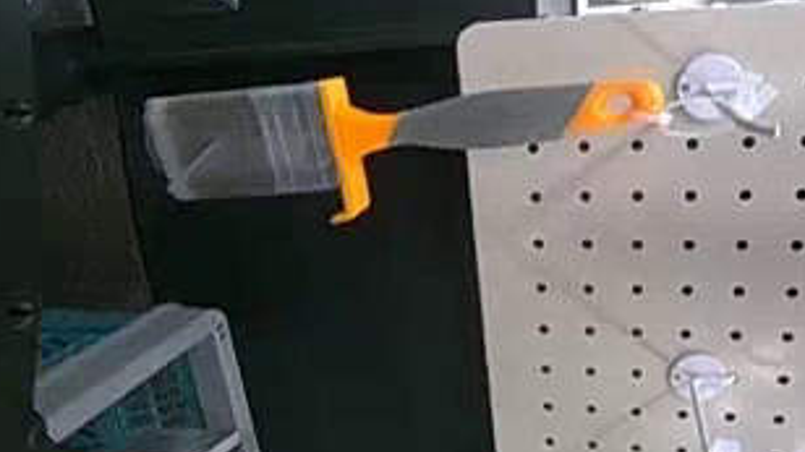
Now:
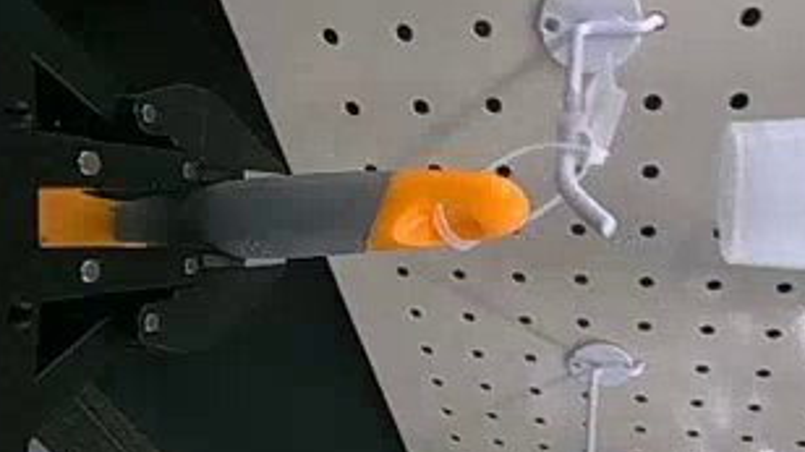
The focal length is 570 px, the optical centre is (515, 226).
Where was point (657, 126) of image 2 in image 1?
[751, 160]
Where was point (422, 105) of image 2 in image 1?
[585, 145]
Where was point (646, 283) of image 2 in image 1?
[739, 292]
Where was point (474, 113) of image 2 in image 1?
[622, 150]
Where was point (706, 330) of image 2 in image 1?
[787, 337]
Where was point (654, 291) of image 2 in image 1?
[745, 300]
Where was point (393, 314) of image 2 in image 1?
[524, 331]
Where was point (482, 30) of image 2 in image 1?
hidden
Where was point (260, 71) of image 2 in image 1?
hidden
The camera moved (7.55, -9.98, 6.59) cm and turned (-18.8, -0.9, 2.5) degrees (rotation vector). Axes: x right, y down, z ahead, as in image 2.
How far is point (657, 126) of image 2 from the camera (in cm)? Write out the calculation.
Match in image 1: (751, 160)
Lens distortion: small
Corrected for the turn = (751, 160) rotated by (18.8, 0.9, -2.5) degrees = (779, -58)
Disparity in y = -58 - 126 = -184 px
Pixels from centre = -58 - 226 = -284 px
Depth = (focal length * move down - pixels from centre * move ahead) / disparity = (570 * (-9.98) - (-284) * 6.59) / (-184) = (-5688.6 - (-1871.56)) / (-184) = -3817.04 / (-184) = 20.7 cm
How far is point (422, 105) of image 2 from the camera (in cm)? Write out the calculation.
Match in image 1: (585, 145)
Lens distortion: small
Corrected for the turn = (585, 145) rotated by (18.8, 0.9, -2.5) degrees = (594, -67)
Disparity in x = 594 - 422 = 172 px
Pixels from centre = 594 - 515 = 79 px
Depth = (focal length * move right - pixels from centre * move ahead) / disparity = (570 * 7.55 - 79 * 6.59) / 172 = (4303.5 - 520.61) / 172 = 3782.89 / 172 = 22.0 cm
